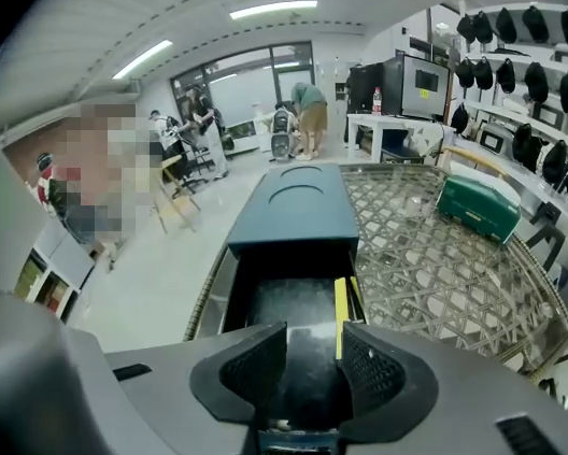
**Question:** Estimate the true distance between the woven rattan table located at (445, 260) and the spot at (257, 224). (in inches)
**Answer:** The distance is about 11.3 in.

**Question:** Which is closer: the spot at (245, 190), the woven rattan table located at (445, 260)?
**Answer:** The woven rattan table located at (445, 260) is nearer.

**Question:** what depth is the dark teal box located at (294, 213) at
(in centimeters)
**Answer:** It's roughly 20.4 cm from the lens.

